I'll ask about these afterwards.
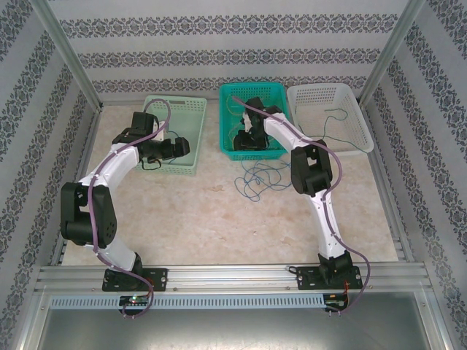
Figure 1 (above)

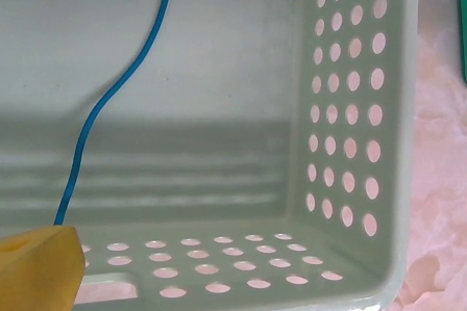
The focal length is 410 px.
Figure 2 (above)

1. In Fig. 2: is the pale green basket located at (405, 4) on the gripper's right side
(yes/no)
yes
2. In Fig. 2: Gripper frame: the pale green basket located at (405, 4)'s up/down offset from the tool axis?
up 3.6 cm
